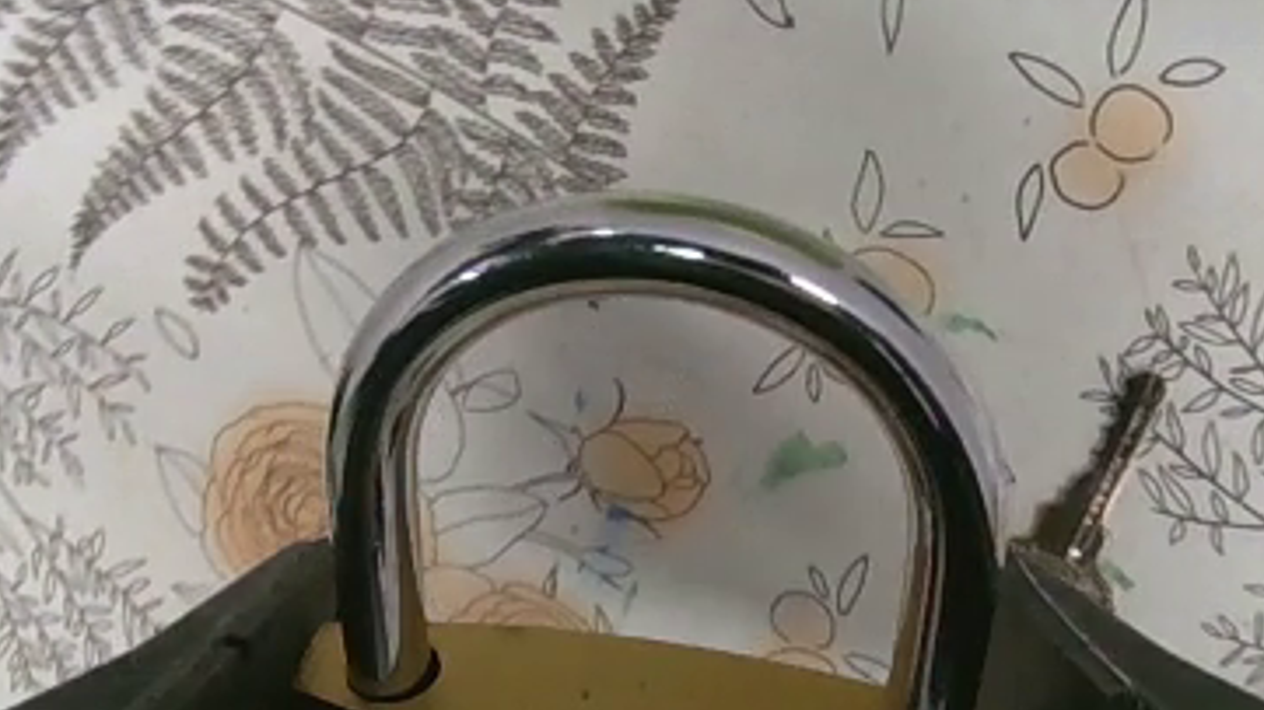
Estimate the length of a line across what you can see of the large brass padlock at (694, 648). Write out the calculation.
Real size: about 5.4 cm
Opposite edges: (341, 607), (977, 682)
Apparent size = sqrt((977 - 341)^2 + (682 - 607)^2) = 640 px
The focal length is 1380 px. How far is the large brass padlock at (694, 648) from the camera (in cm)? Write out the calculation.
Depth = focal length * real size / apparent size = 1380 * 5.4 / 640 = 11.6 cm
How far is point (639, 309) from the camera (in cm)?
19.2
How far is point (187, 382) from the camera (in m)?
0.217
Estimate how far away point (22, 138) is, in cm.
21.1
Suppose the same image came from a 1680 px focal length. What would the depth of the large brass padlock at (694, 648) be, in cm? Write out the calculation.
Depth = focal length * real size / apparent size = 1680 * 5.4 / 640 = 14.2 cm
